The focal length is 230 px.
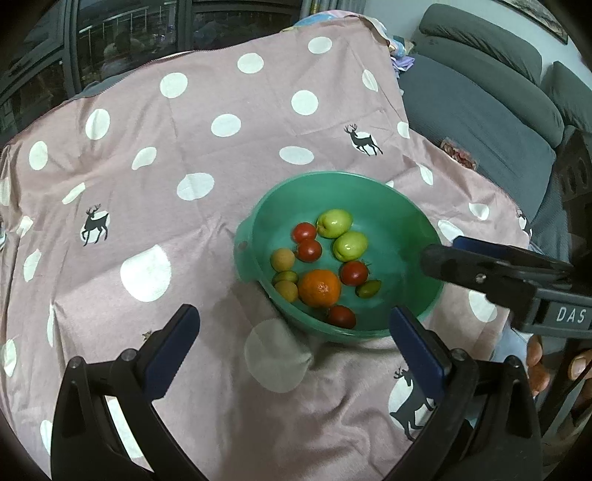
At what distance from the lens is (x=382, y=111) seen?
499 millimetres

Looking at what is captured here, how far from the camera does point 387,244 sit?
0.29 meters

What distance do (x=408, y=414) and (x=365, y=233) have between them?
0.788 ft

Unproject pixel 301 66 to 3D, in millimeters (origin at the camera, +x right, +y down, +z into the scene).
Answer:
(11, -454, 456)

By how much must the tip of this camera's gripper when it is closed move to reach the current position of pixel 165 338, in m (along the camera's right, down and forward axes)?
(-0.052, 0.004, -0.057)

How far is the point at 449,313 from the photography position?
0.810 ft

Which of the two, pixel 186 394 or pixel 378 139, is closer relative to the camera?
pixel 186 394

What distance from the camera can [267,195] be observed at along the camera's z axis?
234mm

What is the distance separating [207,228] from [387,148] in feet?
1.56

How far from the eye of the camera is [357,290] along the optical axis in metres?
0.25

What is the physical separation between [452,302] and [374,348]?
0.516ft

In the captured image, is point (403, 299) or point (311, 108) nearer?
point (403, 299)

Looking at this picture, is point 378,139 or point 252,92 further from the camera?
point 378,139

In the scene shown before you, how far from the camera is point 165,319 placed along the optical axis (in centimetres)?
21.0

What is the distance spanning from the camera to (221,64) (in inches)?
16.12

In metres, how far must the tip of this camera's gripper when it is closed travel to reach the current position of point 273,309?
0.08

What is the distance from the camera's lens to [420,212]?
244 millimetres

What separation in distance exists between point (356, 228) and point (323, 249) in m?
0.06

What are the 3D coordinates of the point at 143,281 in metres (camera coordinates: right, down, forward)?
(-0.181, 0.045, 0.220)

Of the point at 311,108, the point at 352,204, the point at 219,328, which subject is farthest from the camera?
the point at 311,108

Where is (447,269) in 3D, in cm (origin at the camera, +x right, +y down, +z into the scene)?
(7.8, 1.4, 9.8)

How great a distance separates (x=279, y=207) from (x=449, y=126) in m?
0.61

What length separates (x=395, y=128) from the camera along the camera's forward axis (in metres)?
0.54

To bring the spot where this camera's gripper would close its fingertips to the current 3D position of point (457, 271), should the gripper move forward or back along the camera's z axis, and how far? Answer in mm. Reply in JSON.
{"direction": "back", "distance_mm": 38}

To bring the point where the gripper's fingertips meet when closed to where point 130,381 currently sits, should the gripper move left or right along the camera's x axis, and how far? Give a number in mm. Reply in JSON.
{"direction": "left", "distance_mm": 54}

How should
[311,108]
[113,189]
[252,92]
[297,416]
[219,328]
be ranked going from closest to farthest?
[297,416] < [219,328] < [113,189] < [252,92] < [311,108]

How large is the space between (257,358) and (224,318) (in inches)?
2.03
